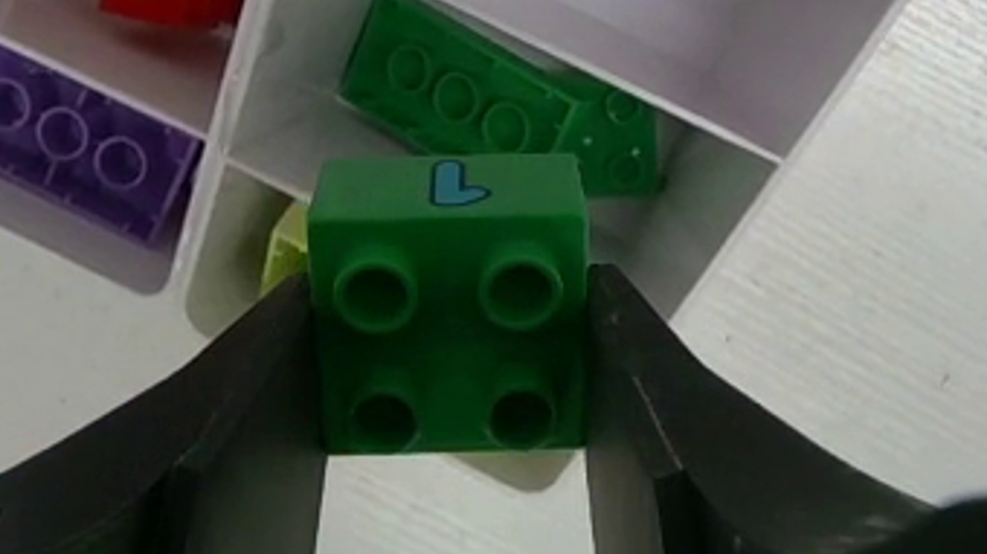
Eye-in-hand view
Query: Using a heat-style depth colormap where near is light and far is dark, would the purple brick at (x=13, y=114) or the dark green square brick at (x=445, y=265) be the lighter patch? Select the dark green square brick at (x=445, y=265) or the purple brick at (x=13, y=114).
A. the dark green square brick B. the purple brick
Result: A.
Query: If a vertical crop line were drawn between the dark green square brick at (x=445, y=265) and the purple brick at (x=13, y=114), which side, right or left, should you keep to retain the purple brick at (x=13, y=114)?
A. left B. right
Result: A.
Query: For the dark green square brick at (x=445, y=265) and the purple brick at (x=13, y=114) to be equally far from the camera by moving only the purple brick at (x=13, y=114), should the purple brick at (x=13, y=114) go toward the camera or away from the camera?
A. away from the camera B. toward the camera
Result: B.
